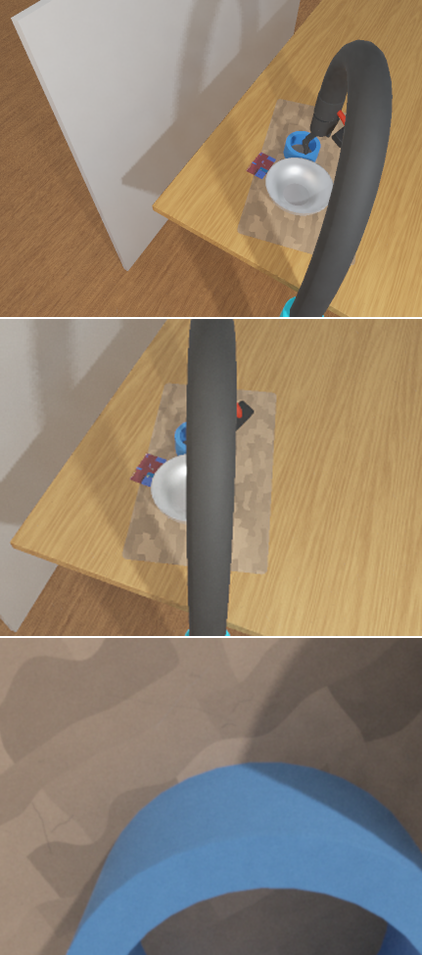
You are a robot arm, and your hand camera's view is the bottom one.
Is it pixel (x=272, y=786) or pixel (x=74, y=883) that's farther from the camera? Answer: Pixel (x=74, y=883).
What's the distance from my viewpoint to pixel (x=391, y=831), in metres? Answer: Approx. 0.14 meters.
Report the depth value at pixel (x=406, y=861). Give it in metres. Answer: Approx. 0.12 meters.
